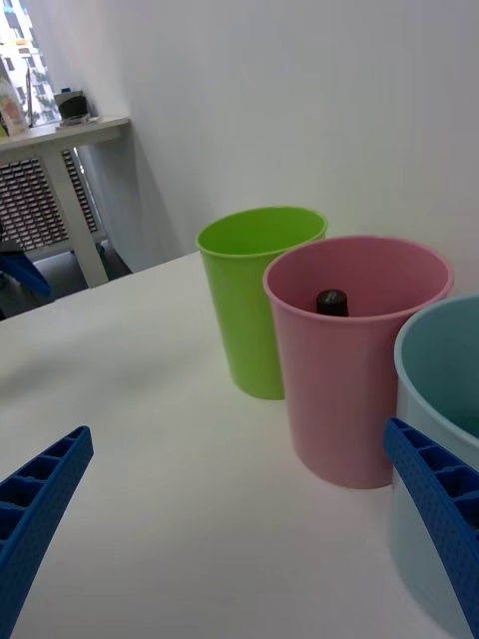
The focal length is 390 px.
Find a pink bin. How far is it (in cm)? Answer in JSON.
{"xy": [344, 399], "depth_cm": 35.8}
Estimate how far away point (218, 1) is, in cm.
68.2
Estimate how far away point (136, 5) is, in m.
1.00
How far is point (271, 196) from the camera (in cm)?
77.1
